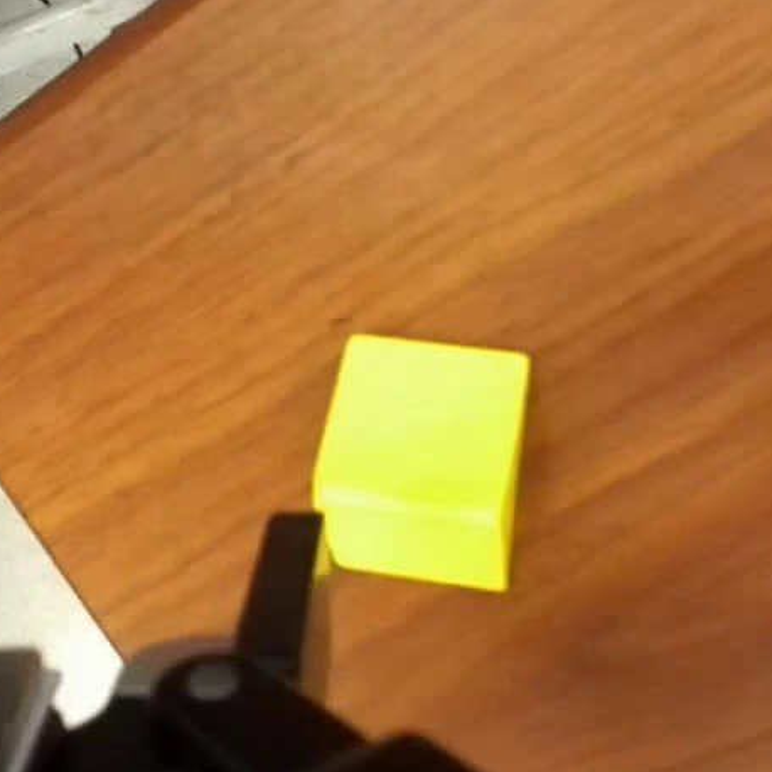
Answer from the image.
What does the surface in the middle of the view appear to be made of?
It appears to be made of wood or a wood-look material.
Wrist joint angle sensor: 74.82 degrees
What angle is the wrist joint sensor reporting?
74.82 degrees
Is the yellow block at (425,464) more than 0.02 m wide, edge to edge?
yep
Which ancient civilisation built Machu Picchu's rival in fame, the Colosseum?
The ancient Romans built the Colosseum.
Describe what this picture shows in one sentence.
A bright yellow block sits on a brown wood-grain surface, with part of a black gripper reaching in from the bottom of the picture.
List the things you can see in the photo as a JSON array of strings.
["yellow block", "wood-grain surface", "black gripper", "pale areas at the left edge"]
